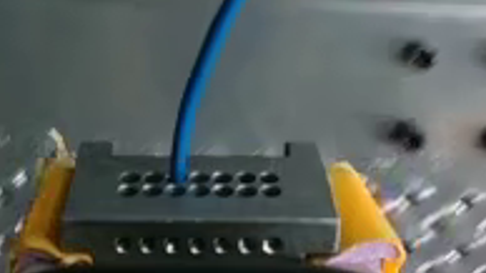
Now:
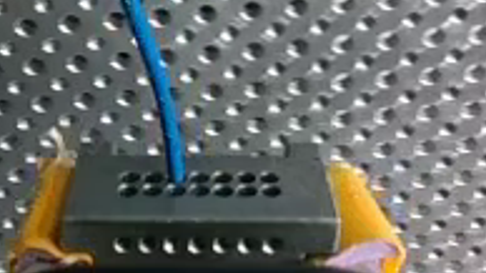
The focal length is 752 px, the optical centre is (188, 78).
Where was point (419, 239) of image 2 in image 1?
out of view
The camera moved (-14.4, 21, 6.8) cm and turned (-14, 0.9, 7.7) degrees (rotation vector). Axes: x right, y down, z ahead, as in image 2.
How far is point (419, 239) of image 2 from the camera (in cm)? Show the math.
In image 1: out of view, so can't triangulate
Estimated depth ~ 40.1 cm
